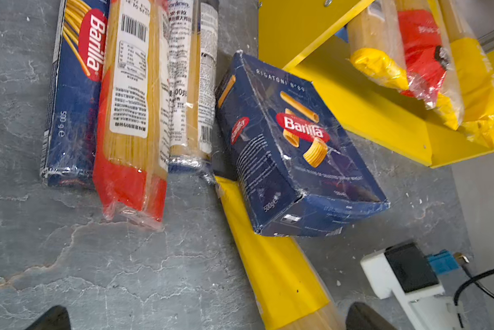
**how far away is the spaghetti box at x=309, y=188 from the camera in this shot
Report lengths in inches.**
about 10.5 in

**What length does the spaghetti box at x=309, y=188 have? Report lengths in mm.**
about 224 mm

